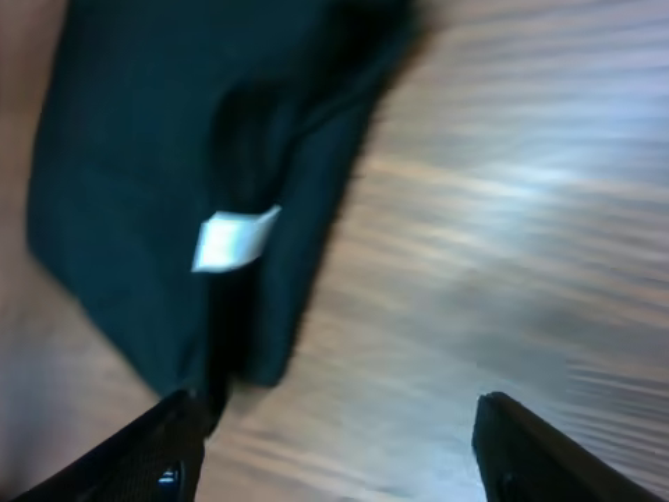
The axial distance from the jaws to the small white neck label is 131 millimeters.
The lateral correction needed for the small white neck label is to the left.
